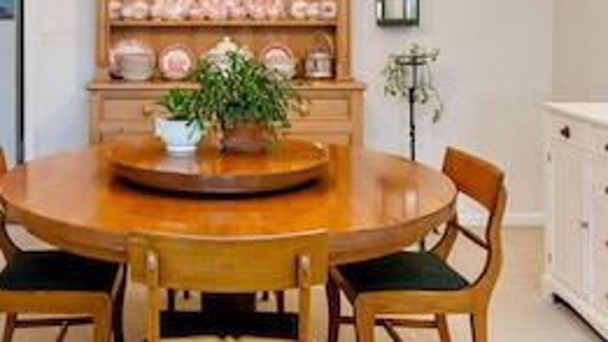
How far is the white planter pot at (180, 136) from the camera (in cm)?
278.3
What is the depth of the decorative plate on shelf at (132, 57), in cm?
463.7
